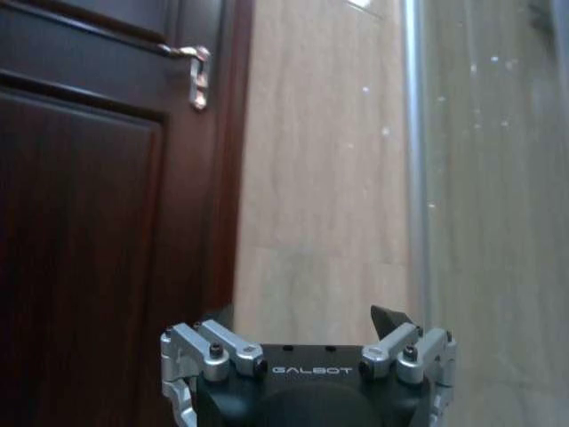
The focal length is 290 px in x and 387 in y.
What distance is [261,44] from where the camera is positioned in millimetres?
777

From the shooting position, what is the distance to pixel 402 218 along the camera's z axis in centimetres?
85.8

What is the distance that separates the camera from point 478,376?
652mm

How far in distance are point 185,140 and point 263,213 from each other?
0.27m

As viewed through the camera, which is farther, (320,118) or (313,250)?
(320,118)

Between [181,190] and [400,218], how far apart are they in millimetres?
625

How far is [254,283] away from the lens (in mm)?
685

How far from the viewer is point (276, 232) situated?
72.0 cm

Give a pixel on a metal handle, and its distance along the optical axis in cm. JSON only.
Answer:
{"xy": [196, 76], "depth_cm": 79.5}

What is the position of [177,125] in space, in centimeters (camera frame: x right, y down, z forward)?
(-29.5, -18.4, 76.6)

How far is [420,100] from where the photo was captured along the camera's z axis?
0.89m

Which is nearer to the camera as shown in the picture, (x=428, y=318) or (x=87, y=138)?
(x=87, y=138)

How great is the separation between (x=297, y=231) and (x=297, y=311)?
0.493 ft

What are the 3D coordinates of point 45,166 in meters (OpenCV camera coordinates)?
(-0.558, -0.088, 0.658)

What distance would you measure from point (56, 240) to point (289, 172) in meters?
0.56

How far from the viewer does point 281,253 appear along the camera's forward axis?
28.24 inches

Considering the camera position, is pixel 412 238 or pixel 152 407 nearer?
pixel 152 407

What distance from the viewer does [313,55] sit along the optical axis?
83.0 cm
